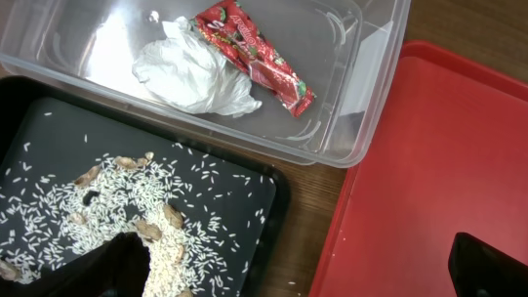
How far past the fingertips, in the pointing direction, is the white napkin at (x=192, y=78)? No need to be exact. About 20 cm
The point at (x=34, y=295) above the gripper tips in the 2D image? No
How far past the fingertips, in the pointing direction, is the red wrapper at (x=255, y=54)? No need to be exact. About 25 cm
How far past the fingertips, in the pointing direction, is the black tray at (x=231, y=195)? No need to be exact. About 19 cm
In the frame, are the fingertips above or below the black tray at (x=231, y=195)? Below
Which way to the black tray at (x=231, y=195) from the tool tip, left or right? Left
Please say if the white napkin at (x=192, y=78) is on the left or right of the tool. Left
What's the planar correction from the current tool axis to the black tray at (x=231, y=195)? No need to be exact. 7 cm to the left, then 12 cm down
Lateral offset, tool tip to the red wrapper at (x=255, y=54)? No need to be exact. 4 cm to the left
